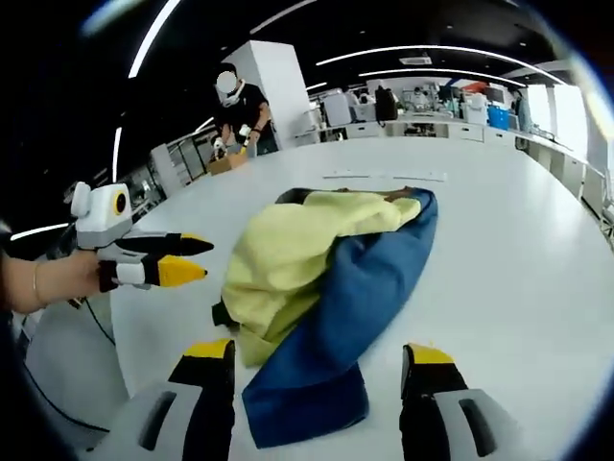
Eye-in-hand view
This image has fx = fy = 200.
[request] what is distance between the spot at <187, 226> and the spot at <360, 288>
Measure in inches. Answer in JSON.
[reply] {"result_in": 20.7}
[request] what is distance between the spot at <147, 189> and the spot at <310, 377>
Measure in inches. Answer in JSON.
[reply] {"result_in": 244.0}
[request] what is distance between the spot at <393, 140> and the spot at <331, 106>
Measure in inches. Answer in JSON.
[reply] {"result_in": 72.3}
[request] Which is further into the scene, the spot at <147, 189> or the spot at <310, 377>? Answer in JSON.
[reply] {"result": "spot at <147, 189>"}
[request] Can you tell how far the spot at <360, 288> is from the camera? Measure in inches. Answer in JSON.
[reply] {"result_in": 6.0}
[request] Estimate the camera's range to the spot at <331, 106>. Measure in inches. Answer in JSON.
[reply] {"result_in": 79.6}
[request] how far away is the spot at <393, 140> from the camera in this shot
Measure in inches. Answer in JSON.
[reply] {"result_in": 28.2}
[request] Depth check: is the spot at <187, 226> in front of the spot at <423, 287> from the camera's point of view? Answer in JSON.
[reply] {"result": false}
